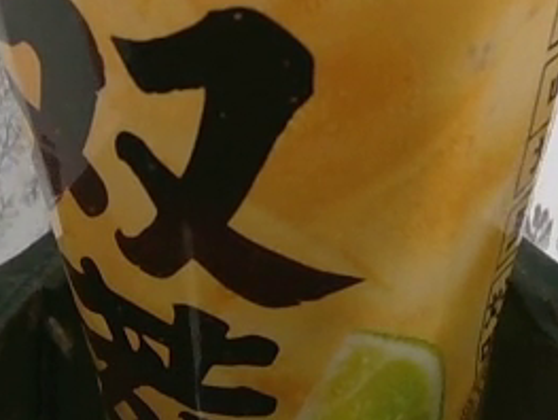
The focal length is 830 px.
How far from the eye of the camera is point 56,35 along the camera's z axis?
64 mm

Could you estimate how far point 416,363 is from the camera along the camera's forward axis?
0.088 m

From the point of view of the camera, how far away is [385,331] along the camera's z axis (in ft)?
0.269

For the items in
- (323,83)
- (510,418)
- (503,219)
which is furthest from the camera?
(510,418)

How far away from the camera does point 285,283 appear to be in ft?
0.247

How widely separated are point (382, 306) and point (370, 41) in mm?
29

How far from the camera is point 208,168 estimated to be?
2.65 inches

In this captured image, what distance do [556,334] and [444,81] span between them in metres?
0.038

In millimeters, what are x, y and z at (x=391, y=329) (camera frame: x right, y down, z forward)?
(11, 11, 82)

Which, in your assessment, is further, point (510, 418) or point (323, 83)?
point (510, 418)

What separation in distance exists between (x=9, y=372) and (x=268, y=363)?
26 mm

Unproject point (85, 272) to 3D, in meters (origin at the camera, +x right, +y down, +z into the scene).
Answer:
(-0.020, 0.006, 0.086)

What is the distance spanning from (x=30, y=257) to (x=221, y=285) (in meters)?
0.041

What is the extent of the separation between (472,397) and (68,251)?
5.1cm

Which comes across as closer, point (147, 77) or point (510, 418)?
point (147, 77)

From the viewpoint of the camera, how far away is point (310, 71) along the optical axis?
0.061 metres

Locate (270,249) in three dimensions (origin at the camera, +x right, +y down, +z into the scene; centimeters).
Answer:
(-0.1, 0.3, 7.3)

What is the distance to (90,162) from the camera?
0.235ft

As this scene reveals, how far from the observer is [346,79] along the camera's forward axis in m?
0.062

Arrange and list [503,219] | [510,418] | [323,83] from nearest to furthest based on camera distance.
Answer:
[323,83] < [503,219] < [510,418]

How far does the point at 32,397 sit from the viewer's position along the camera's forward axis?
0.300ft
